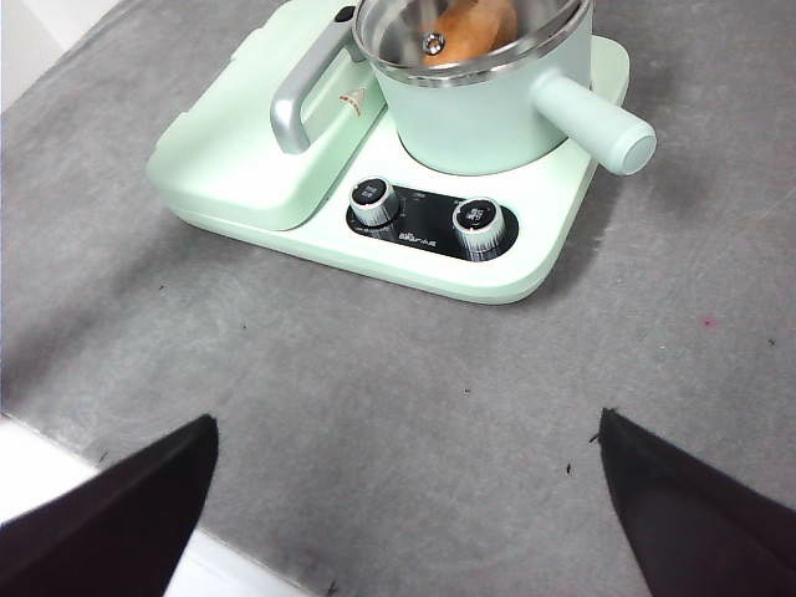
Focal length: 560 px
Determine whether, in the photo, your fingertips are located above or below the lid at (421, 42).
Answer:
Below.
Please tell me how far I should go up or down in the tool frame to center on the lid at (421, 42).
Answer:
3.8 inches up.
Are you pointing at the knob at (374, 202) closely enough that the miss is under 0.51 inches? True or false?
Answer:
False.
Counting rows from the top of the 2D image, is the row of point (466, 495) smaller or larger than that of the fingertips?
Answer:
Larger.
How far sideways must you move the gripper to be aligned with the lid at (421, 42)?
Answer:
0.4 inches to the right.
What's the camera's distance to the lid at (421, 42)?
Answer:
About 16.0 inches.
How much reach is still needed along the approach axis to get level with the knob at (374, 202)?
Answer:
About 11.8 inches.
